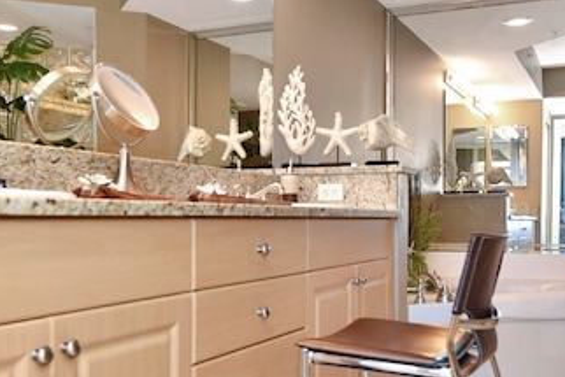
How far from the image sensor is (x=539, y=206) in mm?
3753

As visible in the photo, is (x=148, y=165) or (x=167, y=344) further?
(x=148, y=165)

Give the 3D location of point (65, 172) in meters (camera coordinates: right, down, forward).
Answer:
(-0.57, -0.04, 1.77)

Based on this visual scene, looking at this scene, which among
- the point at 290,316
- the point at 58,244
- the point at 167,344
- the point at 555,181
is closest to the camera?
the point at 58,244

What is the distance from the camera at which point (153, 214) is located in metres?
1.25

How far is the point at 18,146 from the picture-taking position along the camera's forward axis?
164 centimetres

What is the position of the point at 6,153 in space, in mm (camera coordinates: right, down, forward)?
(-664, -84, 1614)

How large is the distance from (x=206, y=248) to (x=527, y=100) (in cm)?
308

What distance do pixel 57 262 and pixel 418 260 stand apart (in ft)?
9.51

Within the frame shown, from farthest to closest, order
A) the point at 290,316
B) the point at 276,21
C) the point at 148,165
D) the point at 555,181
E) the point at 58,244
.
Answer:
the point at 555,181 → the point at 276,21 → the point at 148,165 → the point at 290,316 → the point at 58,244

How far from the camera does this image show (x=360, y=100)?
371cm

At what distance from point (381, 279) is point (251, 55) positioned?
1056 mm

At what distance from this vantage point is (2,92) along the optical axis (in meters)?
1.65

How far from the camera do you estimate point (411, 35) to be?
163 inches

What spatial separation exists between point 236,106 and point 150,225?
140 centimetres

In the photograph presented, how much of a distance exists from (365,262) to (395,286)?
35cm

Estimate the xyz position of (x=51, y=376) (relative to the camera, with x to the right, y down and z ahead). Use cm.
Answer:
(-36, 30, 103)

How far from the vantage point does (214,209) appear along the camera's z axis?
142 cm

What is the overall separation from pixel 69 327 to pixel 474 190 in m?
3.30

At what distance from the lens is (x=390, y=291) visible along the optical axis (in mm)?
2543

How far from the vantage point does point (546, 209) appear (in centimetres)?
372

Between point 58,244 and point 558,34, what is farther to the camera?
point 558,34

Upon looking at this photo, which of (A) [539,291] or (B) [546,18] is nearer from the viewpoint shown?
(A) [539,291]
